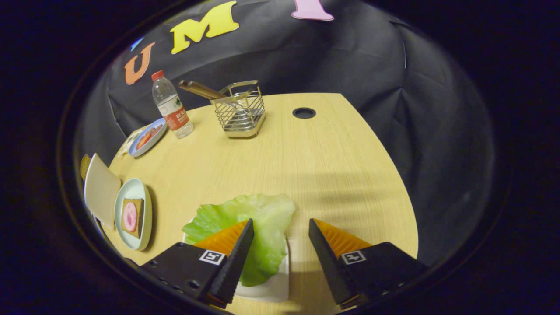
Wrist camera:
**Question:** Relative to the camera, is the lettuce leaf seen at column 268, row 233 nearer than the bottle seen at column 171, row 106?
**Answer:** Yep

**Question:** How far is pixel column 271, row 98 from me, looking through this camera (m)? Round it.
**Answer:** It's 0.42 m away.

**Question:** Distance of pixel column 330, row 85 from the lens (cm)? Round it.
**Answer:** 52 cm from the camera.

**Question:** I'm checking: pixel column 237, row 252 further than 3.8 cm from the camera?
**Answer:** Yep

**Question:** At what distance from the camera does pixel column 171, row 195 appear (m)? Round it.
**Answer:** Its depth is about 0.19 m.

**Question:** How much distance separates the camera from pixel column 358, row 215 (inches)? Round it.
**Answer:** Approximately 6 in.

